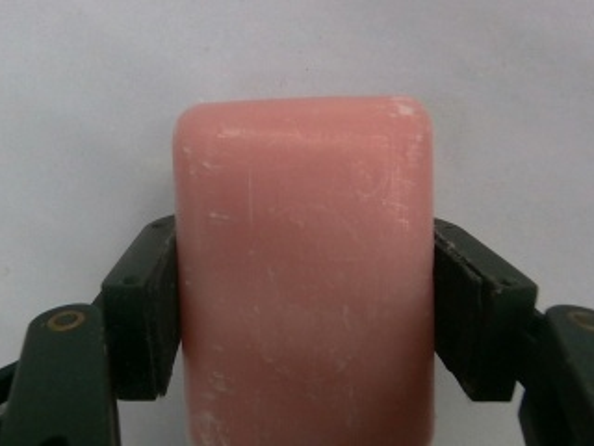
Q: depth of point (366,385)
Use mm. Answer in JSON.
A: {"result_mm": 73}
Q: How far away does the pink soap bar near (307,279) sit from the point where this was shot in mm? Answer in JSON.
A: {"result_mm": 70}
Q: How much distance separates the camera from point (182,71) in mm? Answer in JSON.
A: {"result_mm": 102}
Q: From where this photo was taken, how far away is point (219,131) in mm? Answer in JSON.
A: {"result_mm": 67}
